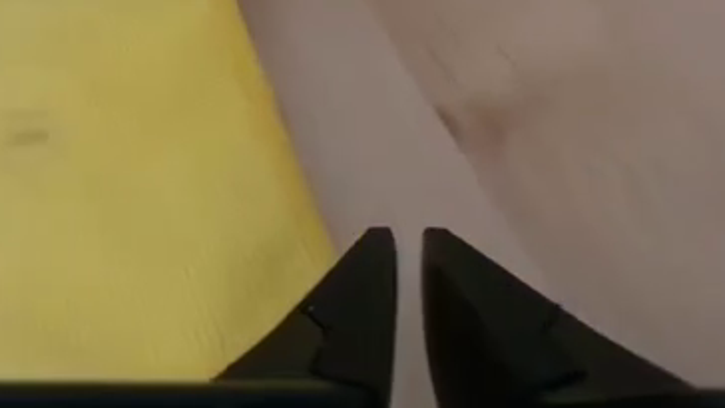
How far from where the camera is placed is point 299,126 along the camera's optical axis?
15.3cm

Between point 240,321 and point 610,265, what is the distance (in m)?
0.08

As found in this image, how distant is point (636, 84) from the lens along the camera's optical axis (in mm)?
148

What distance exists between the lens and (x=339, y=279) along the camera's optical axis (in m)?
0.08

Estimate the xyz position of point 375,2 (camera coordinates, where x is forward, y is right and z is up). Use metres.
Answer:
(0.162, 0.003, 0.052)

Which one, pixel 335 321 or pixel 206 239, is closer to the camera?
pixel 335 321

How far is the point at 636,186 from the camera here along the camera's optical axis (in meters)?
0.14

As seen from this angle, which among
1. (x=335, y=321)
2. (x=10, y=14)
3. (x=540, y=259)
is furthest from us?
(x=10, y=14)

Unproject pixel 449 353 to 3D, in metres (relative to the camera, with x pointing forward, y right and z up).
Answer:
(0.089, 0.012, -0.020)

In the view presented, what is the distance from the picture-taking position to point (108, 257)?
0.473ft

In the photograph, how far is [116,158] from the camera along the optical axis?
0.499 ft

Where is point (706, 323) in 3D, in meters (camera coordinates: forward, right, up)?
(0.131, 0.069, -0.024)

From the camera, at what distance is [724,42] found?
15.0cm

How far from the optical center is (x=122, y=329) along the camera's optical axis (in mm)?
139

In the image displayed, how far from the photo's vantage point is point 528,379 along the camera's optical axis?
62mm

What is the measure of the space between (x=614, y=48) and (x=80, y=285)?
134mm

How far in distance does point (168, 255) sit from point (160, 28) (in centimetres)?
6.1

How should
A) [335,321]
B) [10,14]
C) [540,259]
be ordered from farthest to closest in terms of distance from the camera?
[10,14], [540,259], [335,321]

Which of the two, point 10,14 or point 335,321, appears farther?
point 10,14

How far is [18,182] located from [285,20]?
0.08 meters

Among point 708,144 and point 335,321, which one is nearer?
point 335,321

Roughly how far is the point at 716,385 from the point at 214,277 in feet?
0.34
